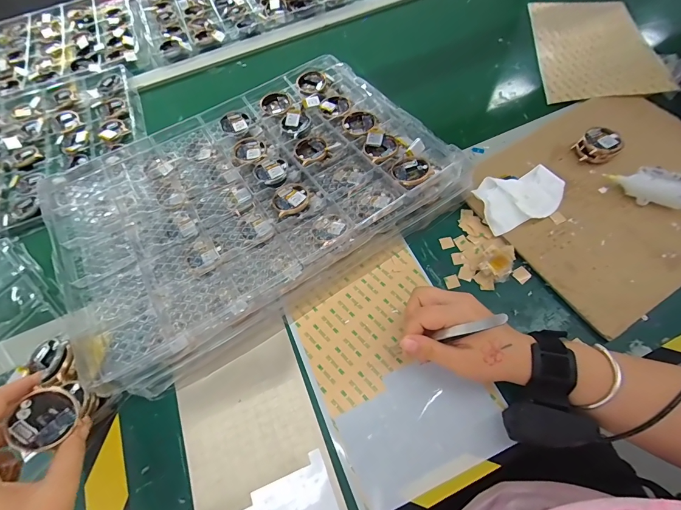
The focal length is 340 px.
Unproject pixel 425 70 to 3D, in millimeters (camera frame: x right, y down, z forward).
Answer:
(192, -417, 772)

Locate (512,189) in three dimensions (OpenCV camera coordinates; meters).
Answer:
(0.214, -0.082, 0.426)

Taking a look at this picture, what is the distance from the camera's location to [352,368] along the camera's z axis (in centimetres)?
36.4

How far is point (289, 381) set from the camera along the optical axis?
14.25 inches

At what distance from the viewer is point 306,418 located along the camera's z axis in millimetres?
345

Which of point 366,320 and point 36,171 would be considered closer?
point 366,320

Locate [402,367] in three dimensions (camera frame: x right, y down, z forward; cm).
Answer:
(6.5, 11.8, 36.0)

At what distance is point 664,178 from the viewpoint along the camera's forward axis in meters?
0.398

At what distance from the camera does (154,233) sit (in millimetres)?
409

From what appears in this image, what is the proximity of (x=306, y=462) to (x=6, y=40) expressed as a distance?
101.0 cm

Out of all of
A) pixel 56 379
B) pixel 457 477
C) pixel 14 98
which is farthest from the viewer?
pixel 14 98

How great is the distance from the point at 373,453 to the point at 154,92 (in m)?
0.685

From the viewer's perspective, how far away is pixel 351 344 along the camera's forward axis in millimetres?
375

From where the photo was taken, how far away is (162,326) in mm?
339

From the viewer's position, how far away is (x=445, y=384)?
347 millimetres

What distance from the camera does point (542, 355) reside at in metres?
0.303

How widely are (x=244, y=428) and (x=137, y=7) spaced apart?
883 mm

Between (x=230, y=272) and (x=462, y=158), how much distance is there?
0.291 m

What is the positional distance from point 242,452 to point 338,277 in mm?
205

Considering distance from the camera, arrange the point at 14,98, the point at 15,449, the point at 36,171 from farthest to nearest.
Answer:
the point at 14,98
the point at 36,171
the point at 15,449

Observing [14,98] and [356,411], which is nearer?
[356,411]

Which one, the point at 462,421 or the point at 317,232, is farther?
the point at 317,232

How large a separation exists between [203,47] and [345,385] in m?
0.677
